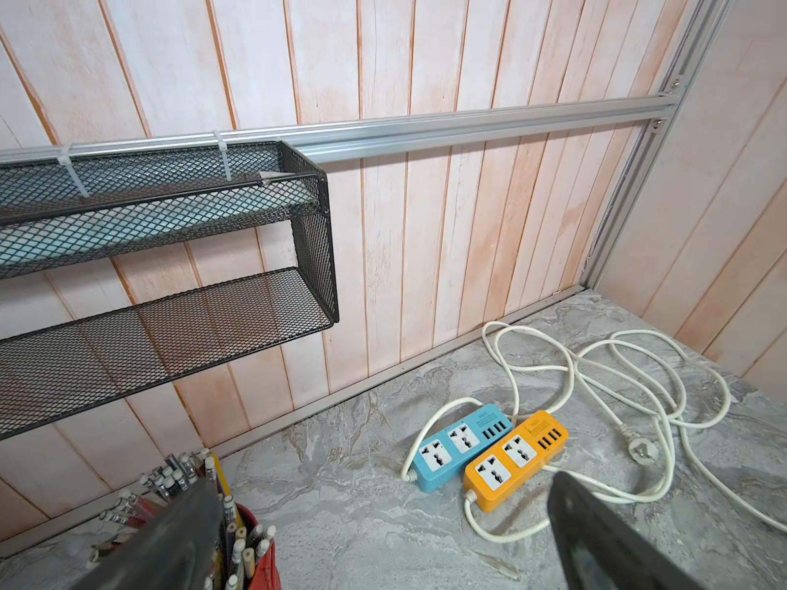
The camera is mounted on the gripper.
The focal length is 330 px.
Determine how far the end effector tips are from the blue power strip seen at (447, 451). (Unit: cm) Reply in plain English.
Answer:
Straight-line range from the fingertips to the blue power strip seen at (447, 451): 39.2 cm.
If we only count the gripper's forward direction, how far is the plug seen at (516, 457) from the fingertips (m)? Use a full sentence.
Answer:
Ignoring sideways offset, the plug seen at (516, 457) is ahead of the fingertips along the gripper's pointing direction by 0.243 m.
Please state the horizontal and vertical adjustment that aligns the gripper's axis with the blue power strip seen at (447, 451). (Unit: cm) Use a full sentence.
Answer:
In the tool frame, pointing the fingers straight at the blue power strip seen at (447, 451) calls for a shift of 8.6 cm to the right and 28.6 cm down.
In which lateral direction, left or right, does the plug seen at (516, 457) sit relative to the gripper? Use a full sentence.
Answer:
Compared with the jaws, the plug seen at (516, 457) is off to the right.
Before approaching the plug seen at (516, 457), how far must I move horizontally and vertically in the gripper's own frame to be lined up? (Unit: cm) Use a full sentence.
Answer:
The in-plane displacement from the gripper axis to the plug seen at (516, 457) amounts to 17.5 cm to the right and 28.4 cm down.
